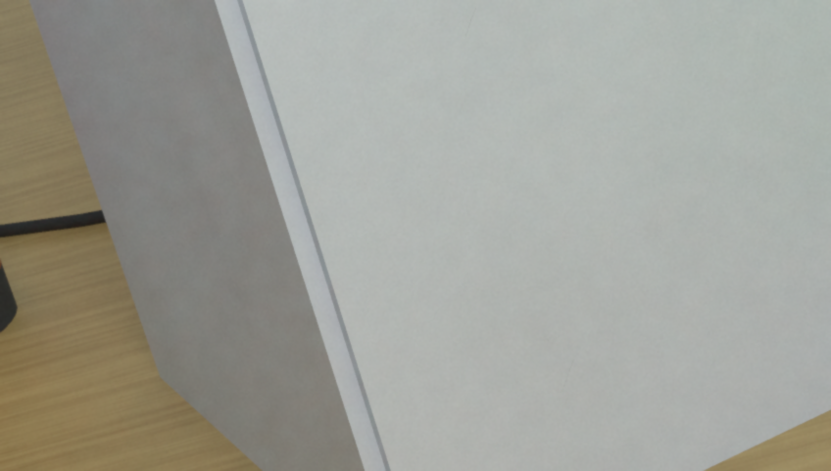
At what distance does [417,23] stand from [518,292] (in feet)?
0.19

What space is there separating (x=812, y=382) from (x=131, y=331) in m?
0.23

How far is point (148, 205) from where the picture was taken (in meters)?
0.56

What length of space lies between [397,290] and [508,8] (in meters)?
0.06

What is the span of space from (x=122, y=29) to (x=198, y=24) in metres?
0.06

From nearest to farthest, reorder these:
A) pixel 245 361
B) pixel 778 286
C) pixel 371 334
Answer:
pixel 371 334, pixel 778 286, pixel 245 361

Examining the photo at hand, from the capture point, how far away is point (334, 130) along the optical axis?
0.44 meters

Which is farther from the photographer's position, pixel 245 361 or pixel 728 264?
pixel 245 361

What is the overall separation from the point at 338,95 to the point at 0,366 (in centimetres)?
25.8

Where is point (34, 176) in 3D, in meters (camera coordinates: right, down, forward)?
(-0.137, -0.021, 0.842)

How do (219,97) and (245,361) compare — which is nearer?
(219,97)

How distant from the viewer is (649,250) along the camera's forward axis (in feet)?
1.56

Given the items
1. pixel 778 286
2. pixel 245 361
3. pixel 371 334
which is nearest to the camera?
pixel 371 334

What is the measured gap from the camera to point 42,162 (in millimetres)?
856

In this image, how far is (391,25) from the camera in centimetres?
44.3

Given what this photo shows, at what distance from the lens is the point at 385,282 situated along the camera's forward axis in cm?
45.4

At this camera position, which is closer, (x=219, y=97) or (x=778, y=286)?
(x=219, y=97)

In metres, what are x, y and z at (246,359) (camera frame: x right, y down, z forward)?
(-0.038, 0.028, 0.523)

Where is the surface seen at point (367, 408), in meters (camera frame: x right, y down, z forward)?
(-0.009, 0.034, 0.461)

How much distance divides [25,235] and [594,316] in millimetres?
347

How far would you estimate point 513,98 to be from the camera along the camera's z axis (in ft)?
1.50

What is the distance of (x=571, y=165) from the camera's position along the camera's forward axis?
0.46 m

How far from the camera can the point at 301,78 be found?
438 millimetres
